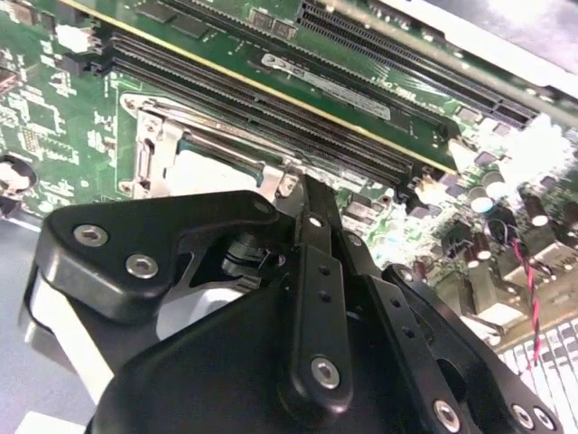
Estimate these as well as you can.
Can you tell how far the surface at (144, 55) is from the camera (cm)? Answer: about 14.3 centimetres
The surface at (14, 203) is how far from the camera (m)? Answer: about 0.232 metres
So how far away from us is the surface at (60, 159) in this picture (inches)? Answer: about 7.8 inches
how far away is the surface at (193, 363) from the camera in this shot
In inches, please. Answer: about 2.5 inches
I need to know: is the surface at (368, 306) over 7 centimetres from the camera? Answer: yep
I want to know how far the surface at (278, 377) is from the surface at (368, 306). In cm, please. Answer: about 3.8 centimetres
